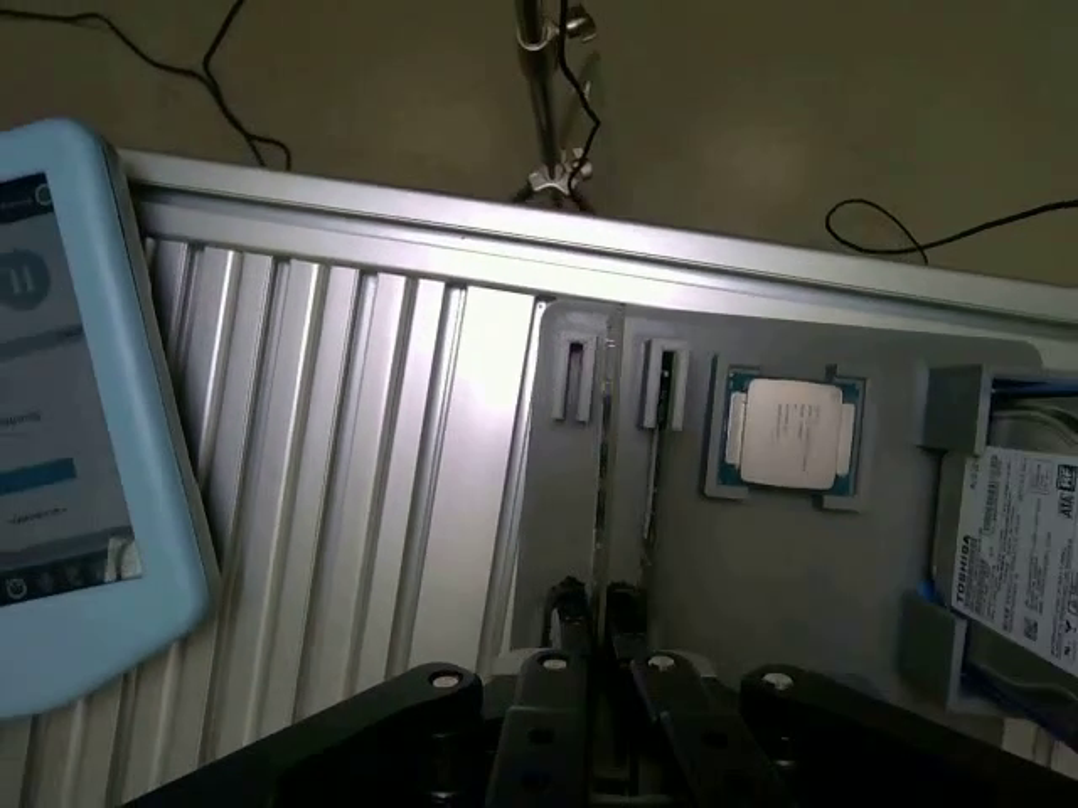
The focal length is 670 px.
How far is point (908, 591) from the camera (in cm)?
26.5
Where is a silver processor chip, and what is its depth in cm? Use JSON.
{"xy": [790, 431], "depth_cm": 25.8}
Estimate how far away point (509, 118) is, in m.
1.174
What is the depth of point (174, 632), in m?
0.257
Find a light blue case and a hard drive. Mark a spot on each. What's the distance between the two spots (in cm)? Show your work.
Light blue case: pixel (68, 406), depth ≈ 25.7 cm
Hard drive: pixel (1019, 564), depth ≈ 20.4 cm
Difference in the image plane ≈ 33.8 cm
Depth difference = 25.7 − 20.4 = 5.3 cm
Straight-line distance = √(difference in the image plane² + depth difference²) = √(33.8² + 5.3²) = 34.2 cm
